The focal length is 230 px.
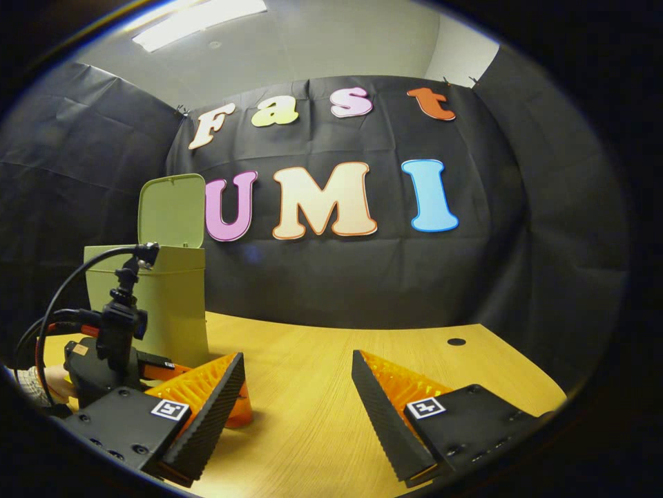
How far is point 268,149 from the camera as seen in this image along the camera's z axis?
34.14 inches

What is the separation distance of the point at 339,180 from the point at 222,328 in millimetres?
746

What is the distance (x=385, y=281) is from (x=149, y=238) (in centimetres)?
73.0

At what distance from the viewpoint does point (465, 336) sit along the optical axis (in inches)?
21.75

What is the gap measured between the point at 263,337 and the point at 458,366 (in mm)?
568

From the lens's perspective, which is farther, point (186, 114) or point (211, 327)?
point (186, 114)

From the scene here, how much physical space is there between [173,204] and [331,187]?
0.550m

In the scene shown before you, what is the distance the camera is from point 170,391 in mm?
64

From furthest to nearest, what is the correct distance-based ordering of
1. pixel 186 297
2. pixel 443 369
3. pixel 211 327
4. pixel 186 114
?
pixel 186 114, pixel 211 327, pixel 443 369, pixel 186 297

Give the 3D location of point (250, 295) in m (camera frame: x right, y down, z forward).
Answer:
(-0.324, 0.214, 0.827)

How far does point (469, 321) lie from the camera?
2.175 ft

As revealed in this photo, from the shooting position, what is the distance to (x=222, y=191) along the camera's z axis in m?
0.883

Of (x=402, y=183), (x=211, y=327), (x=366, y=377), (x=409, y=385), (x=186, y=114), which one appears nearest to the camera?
(x=409, y=385)

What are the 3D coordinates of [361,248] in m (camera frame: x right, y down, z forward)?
(0.105, -0.002, 0.758)

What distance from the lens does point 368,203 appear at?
765mm

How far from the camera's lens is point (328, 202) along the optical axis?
2.598ft

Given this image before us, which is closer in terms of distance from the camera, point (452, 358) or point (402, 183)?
point (452, 358)

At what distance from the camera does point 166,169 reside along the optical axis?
975 millimetres

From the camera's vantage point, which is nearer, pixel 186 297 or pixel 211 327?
pixel 186 297

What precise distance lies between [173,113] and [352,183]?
1314 millimetres

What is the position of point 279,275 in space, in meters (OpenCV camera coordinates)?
(-0.194, 0.113, 0.805)

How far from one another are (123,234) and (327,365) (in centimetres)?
104.4

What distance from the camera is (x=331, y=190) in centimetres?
79.4
